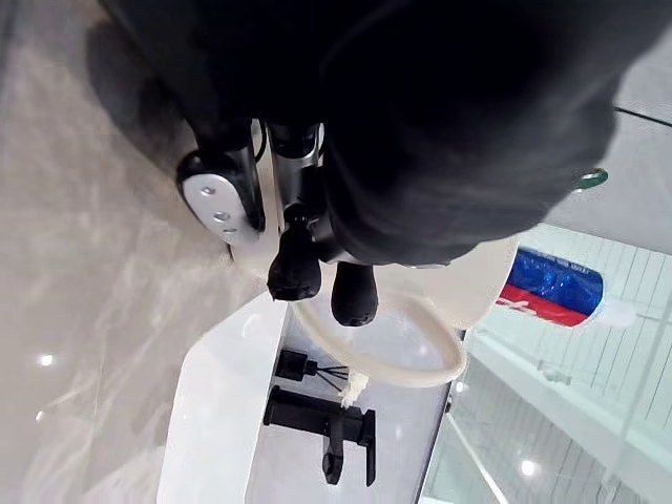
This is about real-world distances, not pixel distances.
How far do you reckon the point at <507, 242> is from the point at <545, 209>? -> 0.100 metres.
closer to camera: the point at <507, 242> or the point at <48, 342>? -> The point at <48, 342>.
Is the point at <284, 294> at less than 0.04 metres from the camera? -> No.
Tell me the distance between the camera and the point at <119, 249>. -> 0.078 metres.
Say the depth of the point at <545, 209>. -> 0.060 metres.
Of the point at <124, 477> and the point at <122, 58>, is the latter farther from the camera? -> No.
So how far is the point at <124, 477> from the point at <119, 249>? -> 0.088 metres.
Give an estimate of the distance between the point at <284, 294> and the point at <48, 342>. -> 0.055 metres.
